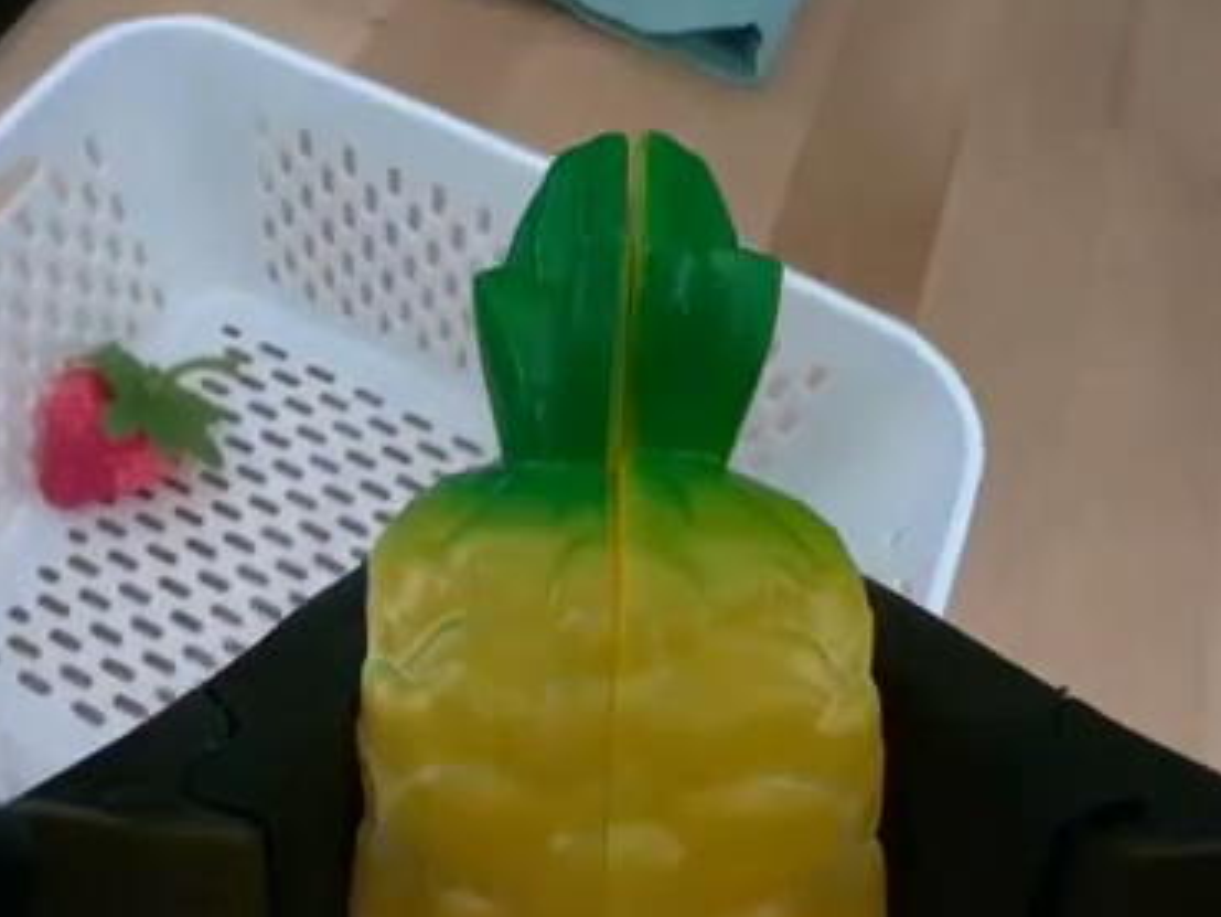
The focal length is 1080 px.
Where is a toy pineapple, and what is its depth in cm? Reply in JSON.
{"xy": [617, 703], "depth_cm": 6.5}
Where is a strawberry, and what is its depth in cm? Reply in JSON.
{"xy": [107, 432], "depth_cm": 23.8}
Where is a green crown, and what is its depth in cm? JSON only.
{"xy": [630, 292], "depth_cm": 7.7}
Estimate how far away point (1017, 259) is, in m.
0.327
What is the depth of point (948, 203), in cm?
33.5
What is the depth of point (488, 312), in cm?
8.3
